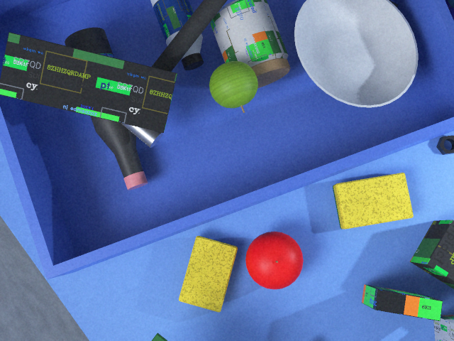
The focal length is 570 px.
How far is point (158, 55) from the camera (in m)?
0.86
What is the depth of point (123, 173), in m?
0.80
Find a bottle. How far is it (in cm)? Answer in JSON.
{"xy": [172, 23], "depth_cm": 81.0}
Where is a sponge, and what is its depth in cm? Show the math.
Location: (208, 273)
Opposite edges: (199, 306), (217, 241)
Size in pixels = sqrt((217 - 199)^2 + (306 - 241)^2) = 67 px
Physical size ≈ 9.3 cm
Distance from the camera = focal length * physical size / size in pixels = 570 * 9.3 / 67 = 79.1 cm
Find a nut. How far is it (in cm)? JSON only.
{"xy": [442, 146], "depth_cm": 83.2}
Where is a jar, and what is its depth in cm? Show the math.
Location: (252, 39)
Opposite edges: (222, 53), (278, 31)
Size in pixels = sqrt((278 - 222)^2 + (53 - 31)^2) = 60 px
Physical size ≈ 8.3 cm
Distance from the camera = focal length * physical size / size in pixels = 570 * 8.3 / 60 = 78.8 cm
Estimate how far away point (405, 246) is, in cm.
83.0
